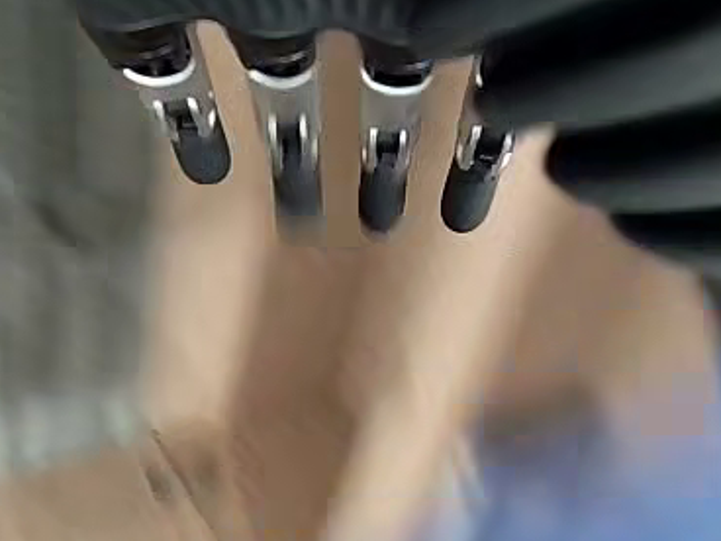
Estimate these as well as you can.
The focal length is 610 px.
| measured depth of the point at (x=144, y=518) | 29.4 inches. |
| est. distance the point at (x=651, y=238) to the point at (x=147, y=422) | 36.2 inches. |
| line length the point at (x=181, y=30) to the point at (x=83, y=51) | 25.9 inches. |
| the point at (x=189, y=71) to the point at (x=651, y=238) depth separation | 1.8 inches. |
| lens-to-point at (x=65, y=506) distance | 29.1 inches. |
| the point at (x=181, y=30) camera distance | 4.4 inches. |
